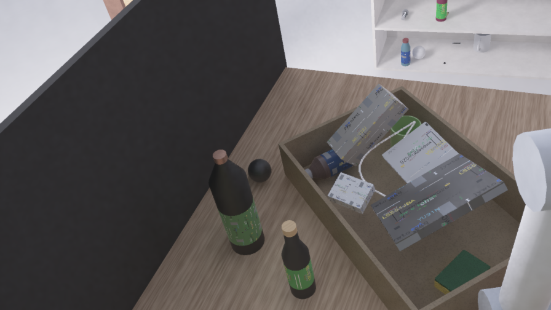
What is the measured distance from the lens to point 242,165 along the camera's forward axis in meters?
1.583

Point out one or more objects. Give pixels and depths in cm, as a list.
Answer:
- bottle [235, 205]: 121.9 cm
- box [351, 192]: 128.8 cm
- ball [259, 170]: 147.5 cm

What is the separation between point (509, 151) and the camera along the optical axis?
1.453 metres

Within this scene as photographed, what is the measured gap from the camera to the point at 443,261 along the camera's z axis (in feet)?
4.071

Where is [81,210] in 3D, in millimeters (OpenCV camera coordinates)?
(-387, 110, 1076)

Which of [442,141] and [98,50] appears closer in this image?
[98,50]

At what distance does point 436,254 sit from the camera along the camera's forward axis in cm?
125.8

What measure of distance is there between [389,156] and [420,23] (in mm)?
1442

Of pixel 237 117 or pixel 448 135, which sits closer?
pixel 448 135

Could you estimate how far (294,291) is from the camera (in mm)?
1225

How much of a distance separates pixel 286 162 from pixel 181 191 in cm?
28.9

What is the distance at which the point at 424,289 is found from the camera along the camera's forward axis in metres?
1.199

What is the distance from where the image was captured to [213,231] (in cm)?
142.2

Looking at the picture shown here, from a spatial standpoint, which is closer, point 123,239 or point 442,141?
point 123,239

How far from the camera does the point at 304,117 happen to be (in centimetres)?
169.2

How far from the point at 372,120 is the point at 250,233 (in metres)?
0.408

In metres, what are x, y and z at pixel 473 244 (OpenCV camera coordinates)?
(0.463, 0.209, 1.260)

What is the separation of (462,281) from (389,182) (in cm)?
35.3
